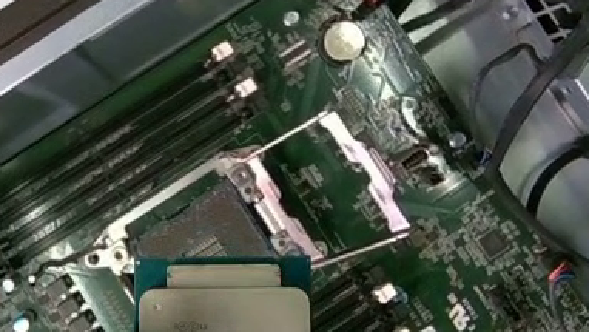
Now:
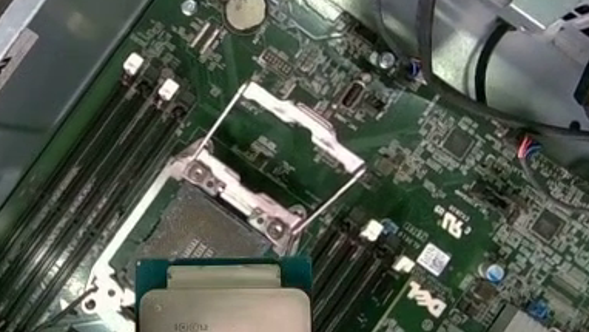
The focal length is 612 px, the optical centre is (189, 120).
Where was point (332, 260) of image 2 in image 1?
[334, 305]
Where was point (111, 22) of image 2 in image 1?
[215, 5]
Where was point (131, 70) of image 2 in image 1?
[218, 56]
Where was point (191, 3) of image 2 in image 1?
[295, 16]
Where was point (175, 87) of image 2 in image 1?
[253, 88]
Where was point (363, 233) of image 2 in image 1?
[375, 292]
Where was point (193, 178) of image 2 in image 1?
[235, 179]
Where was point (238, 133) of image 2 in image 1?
[292, 154]
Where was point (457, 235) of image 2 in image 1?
[460, 328]
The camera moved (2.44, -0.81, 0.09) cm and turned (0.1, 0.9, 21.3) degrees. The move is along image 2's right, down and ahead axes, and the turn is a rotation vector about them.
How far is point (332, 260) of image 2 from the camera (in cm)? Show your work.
Same point in image 1: (334, 305)
Lens distortion: small
Corrected for the turn = (334, 305) rotated by (-0.1, -0.9, -21.3) degrees = (381, 242)
Shift in x = 381 - 332 = 49 px
Pixels from centre = 381 - 189 = 192 px
Depth = (focal length · move right - pixels from centre · move ahead) / shift = (612 · 2.44 - 192 · 0.09) / 49 = (1493.28 - 17.28) / 49 = 1476 / 49 = 30.1 cm
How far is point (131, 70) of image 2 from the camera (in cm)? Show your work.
Same point in image 1: (218, 56)
Lens distortion: small
Corrected for the turn = (218, 56) rotated by (-0.1, -0.9, -21.3) degrees = (184, 53)
Shift in x = 184 - 131 = 53 px
Pixels from centre = 184 - 189 = -5 px
Depth = (focal length · move right - pixels from centre · move ahead) / shift = (612 · 2.44 - (-5) · 0.09) / 53 = (1493.28 - (-0.45)) / 53 = 1493.73 / 53 = 28.2 cm
